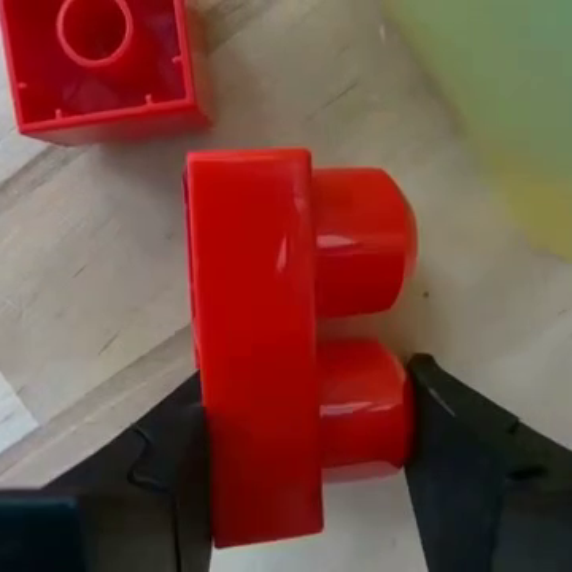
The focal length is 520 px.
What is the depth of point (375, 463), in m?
0.09
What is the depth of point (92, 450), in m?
0.12
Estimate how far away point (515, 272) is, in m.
0.11
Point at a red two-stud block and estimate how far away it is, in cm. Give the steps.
Position in the image: (104, 56)
Opposite edges: (8, 72), (200, 72)
Span in pixels = 200 − 8 = 192 px
Physical span ≈ 3.2 cm
Depth = focal length × physical span / span in pixels = 520 × 3.2 / 192 = 8.7 cm
